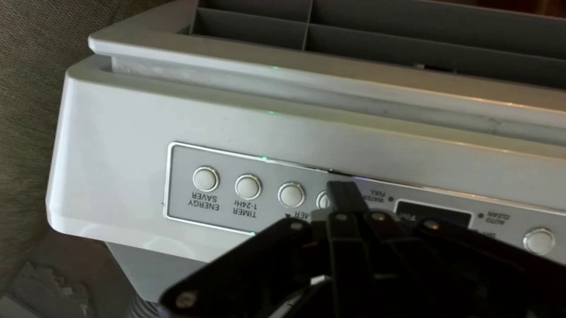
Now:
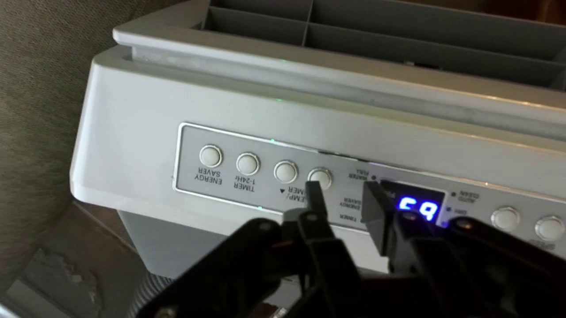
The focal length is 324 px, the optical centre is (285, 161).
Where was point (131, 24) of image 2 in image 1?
[110, 30]
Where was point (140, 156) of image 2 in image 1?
[125, 180]
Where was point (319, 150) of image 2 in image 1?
[328, 170]
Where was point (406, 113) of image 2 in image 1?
[425, 125]
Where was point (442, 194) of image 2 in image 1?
[468, 216]
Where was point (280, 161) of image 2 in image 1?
[284, 183]
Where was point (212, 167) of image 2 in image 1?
[207, 191]
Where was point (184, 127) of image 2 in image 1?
[174, 147]
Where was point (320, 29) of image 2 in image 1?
[321, 31]
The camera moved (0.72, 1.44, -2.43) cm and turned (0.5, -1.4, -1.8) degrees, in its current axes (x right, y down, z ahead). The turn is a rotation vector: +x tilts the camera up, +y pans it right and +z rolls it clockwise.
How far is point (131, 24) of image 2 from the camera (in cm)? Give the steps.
Same point in image 1: (110, 30)
Lens distortion: small
Without the rotation = (110, 30) rotated by (-0.5, 1.4, 1.8) degrees = (125, 30)
Disparity in x = 125 - 131 = -6 px, too small to triangulate
Depth by eye ~ 23.2 cm
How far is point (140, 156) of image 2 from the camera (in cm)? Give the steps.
Same point in image 1: (125, 180)
Lens distortion: small
Without the rotation = (125, 180) rotated by (-0.5, 1.4, 1.8) degrees = (134, 178)
Disparity in y = 178 - 156 = 22 px
Pixels from centre = 178 - 161 = 17 px
Depth = (focal length * move down - pixels from centre * move ahead) / disparity = (324 * 1.44 - 17 * (-2.43)) / 22 = (466.56 - (-41.31)) / 22 = 507.87 / 22 = 23.1 cm
